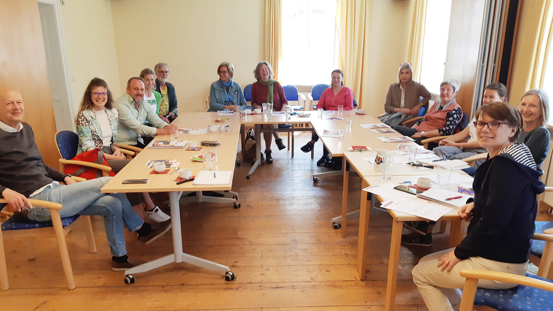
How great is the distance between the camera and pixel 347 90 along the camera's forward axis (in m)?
4.79

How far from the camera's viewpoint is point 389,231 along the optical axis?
9.59 feet

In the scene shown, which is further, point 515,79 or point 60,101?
point 60,101

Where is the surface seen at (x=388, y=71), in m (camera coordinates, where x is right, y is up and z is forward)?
(2.05, 1.55, 6.70)

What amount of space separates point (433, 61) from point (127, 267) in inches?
211

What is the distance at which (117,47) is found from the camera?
638cm

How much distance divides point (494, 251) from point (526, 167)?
14.2 inches

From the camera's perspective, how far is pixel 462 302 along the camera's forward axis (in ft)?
4.66

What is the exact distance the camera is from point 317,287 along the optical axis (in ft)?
7.29

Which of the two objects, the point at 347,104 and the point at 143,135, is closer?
the point at 143,135

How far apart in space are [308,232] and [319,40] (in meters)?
4.60

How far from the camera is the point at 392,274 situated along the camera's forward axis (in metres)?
1.80

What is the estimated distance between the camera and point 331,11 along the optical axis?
6.48 meters

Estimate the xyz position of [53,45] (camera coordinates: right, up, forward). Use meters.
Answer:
(-2.76, 1.36, 4.52)

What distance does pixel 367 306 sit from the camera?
205cm

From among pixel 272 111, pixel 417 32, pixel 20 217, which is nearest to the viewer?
pixel 20 217

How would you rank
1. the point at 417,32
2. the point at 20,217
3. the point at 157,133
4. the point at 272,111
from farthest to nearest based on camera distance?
1. the point at 417,32
2. the point at 272,111
3. the point at 157,133
4. the point at 20,217

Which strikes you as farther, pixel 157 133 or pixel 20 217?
pixel 157 133

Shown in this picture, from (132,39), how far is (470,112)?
5.43 m

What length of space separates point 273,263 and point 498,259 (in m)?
1.39

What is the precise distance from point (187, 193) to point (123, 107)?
1.04 meters

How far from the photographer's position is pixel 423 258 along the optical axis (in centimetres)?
174

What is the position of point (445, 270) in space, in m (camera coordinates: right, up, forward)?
(0.73, -0.49, 1.57)
